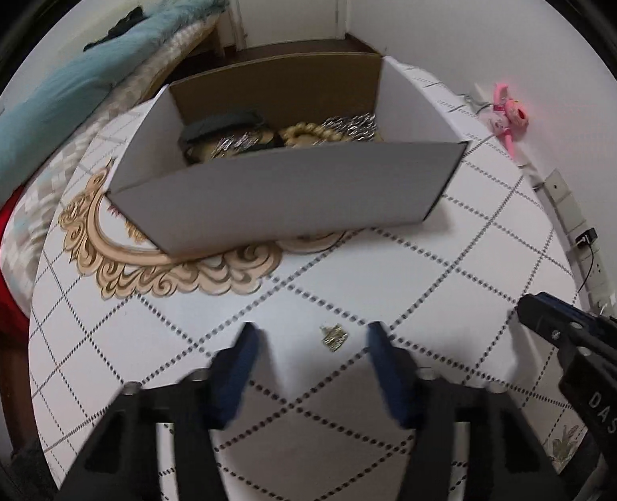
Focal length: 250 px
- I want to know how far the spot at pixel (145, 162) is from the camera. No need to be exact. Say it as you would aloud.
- Twelve centimetres
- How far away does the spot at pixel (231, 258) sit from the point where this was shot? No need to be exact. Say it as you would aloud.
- Fifteen centimetres
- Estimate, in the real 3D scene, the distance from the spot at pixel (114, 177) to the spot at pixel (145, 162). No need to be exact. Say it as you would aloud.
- Three centimetres
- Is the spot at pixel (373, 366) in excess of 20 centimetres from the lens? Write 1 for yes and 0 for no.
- 0
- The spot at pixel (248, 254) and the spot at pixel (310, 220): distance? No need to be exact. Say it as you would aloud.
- Four centimetres
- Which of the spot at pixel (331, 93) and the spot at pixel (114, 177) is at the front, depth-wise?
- The spot at pixel (114, 177)
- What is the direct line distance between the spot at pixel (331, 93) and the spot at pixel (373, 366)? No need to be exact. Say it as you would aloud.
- Twenty centimetres
